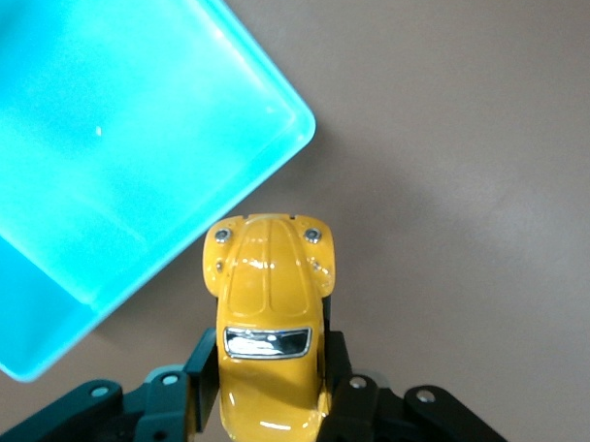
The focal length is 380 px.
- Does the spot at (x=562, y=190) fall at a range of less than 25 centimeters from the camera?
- No.
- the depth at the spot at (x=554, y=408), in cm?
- It's about 44.4 centimeters away.
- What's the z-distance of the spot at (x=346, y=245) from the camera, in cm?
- 37.9 centimeters or so.
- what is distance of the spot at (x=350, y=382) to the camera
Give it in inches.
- The camera is 4.6 inches from the spot at (x=350, y=382).
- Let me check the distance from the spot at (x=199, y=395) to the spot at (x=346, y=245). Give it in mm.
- About 270 millimeters apart.
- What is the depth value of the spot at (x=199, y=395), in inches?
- 4.9 inches or so.
